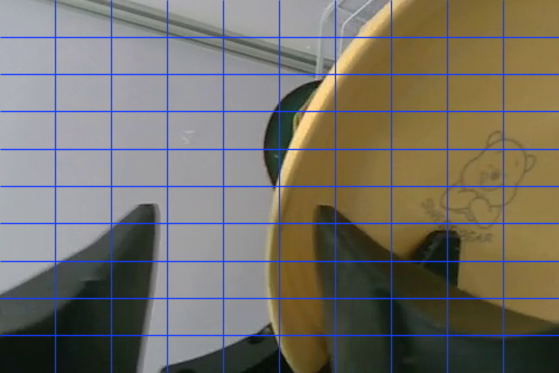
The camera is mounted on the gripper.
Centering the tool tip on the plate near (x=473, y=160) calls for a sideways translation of 9.0 cm right.
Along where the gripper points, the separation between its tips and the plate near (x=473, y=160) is 4.1 cm.
